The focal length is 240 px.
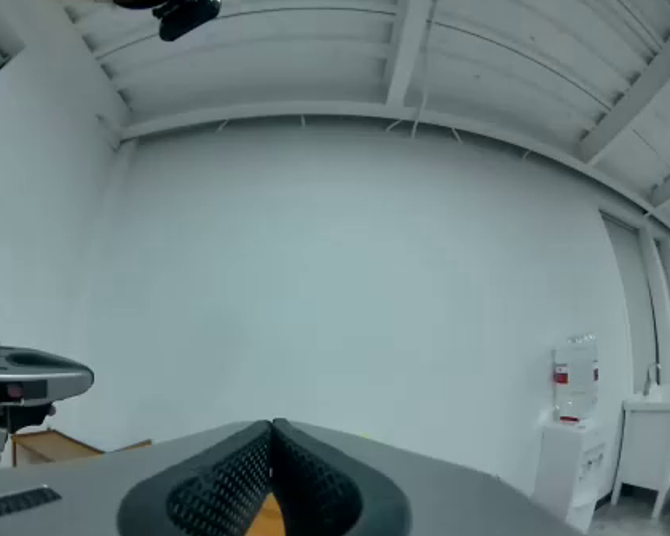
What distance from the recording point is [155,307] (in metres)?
1.059

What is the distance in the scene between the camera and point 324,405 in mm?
1016

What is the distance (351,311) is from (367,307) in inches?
3.29

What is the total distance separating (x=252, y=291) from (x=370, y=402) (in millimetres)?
796

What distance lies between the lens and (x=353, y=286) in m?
1.231

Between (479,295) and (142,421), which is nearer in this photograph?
(142,421)

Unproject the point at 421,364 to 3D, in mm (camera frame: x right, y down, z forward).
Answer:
(441, 458, 1141)

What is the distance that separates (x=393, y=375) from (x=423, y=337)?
9.57 inches

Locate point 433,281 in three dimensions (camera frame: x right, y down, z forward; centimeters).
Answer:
(51.9, 6.4, 128.7)

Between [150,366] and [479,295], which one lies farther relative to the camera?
[479,295]

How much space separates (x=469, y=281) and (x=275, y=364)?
1.118 metres

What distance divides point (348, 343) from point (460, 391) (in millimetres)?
629

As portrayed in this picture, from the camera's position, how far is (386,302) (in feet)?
4.014

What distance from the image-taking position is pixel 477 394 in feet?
3.649

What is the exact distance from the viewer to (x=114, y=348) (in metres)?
0.923

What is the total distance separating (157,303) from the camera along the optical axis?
1.067 m

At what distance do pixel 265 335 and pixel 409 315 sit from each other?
72.1 centimetres

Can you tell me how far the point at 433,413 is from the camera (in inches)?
41.57

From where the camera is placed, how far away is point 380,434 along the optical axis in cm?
99.1

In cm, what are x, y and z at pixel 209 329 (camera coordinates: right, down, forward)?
(-62.1, 30.6, 106.8)
